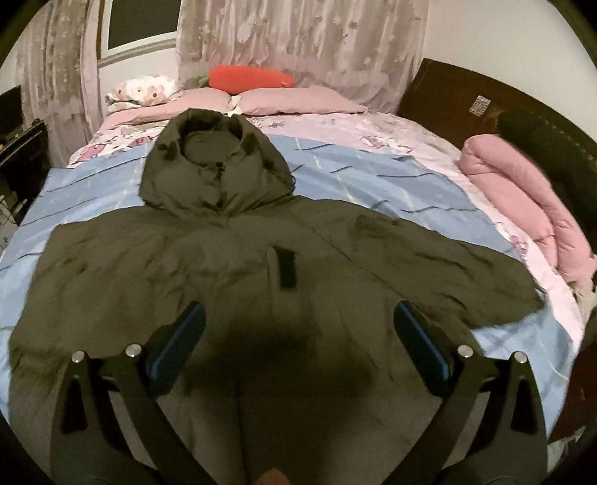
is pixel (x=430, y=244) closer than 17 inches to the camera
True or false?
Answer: true
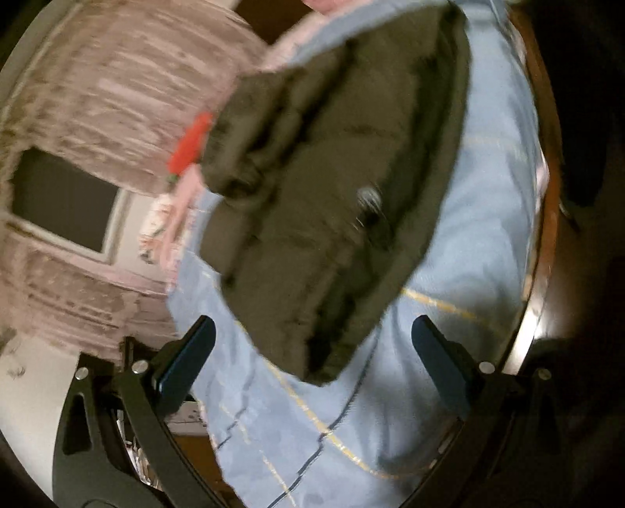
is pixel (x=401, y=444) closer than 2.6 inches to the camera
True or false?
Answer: false
